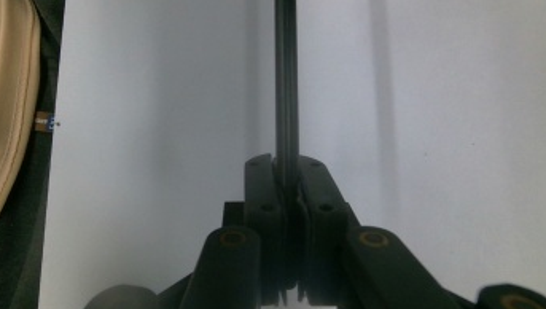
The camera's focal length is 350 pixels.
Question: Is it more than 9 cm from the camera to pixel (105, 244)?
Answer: yes

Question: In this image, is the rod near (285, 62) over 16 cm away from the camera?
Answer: no

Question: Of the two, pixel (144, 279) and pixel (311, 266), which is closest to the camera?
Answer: pixel (311, 266)

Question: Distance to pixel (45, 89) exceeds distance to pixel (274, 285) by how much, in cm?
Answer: 15.2 cm

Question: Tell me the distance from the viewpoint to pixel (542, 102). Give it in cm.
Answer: 14.8 cm

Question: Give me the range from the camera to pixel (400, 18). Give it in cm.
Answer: 15.5 cm

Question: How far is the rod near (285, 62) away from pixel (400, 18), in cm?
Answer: 8.9 cm

